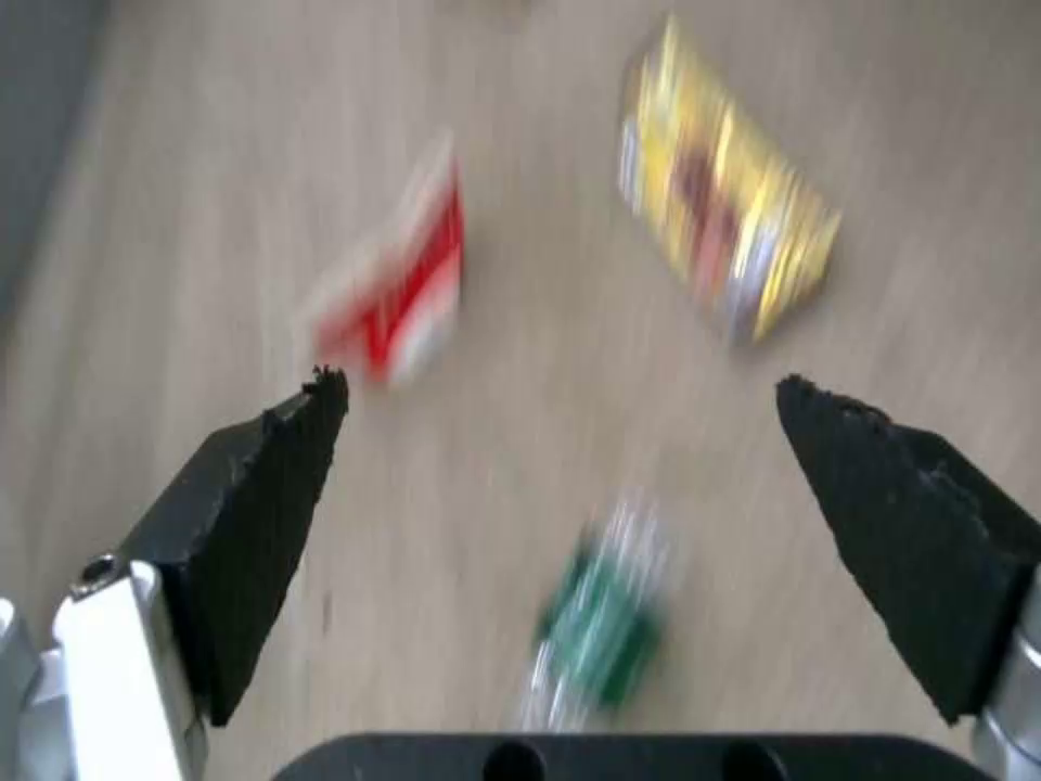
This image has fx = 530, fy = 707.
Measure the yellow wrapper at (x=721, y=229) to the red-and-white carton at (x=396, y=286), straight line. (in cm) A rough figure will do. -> It's about 26 centimetres.
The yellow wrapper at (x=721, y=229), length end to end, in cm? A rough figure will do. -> My estimate is 19 centimetres.
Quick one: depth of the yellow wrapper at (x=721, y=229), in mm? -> It's roughly 355 millimetres from the lens.
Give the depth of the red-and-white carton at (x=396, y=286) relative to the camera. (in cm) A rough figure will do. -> That's 44 centimetres.
